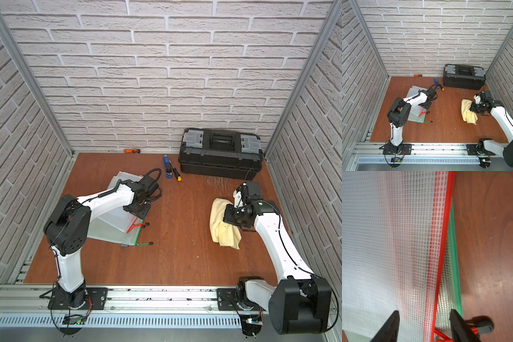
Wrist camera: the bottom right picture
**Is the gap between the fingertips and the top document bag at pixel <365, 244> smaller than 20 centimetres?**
Yes

